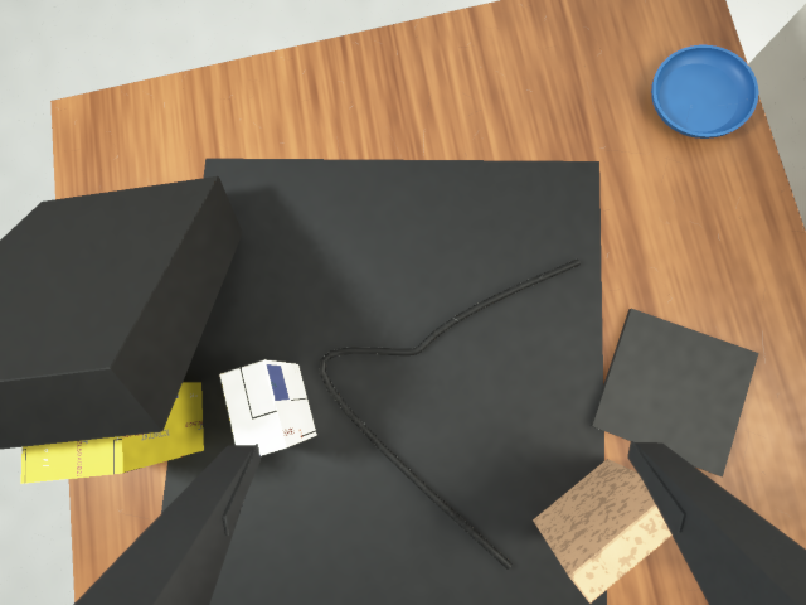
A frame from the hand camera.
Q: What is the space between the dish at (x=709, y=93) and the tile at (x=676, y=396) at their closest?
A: 12.6 cm.
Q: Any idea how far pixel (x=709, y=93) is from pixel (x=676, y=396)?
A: 21.3 cm.
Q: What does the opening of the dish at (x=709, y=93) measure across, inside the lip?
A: 6.5 cm.
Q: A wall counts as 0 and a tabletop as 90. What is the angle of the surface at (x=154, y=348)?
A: 0 degrees.
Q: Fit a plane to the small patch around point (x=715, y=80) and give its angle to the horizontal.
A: 0 degrees.
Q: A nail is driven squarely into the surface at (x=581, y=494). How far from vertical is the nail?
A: 90 degrees.
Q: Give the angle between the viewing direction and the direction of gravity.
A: 11 degrees.
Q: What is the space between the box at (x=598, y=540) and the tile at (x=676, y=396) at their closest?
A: 1.6 cm.
